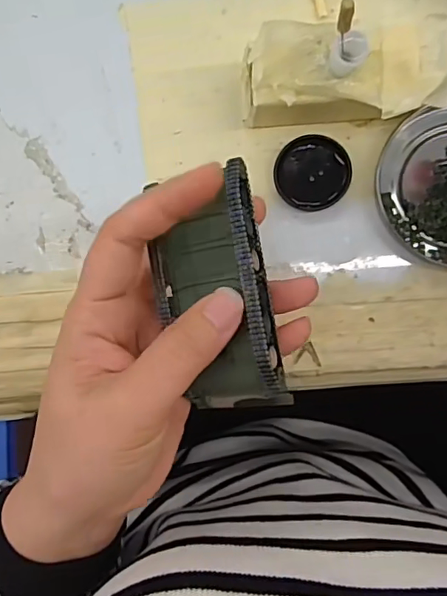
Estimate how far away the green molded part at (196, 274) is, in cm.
20.6
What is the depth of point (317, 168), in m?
0.25
